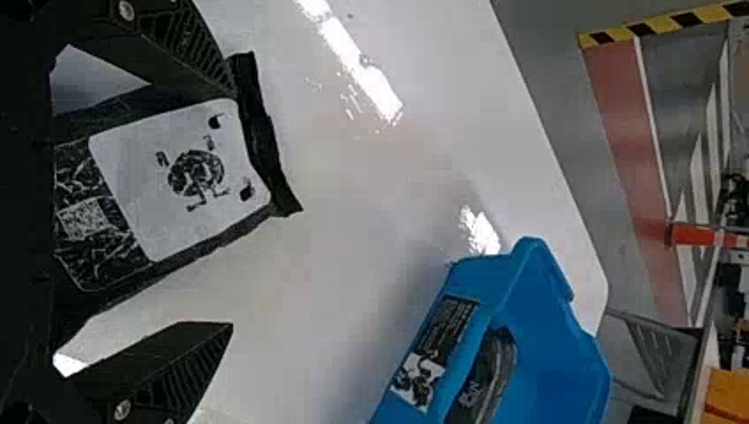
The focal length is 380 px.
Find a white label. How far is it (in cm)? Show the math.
Location: (186, 184)
Endpoints: (119, 201), (246, 153)
Size in pixels = √((246 - 119)² + (201 - 153)²) = 136 px
True size ≈ 5.7 cm
Distance = focal length × true size / size in pixels = 380 × 5.7 / 136 = 15.9 cm
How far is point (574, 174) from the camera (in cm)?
245.1
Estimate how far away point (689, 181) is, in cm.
479.1
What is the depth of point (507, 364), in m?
0.347
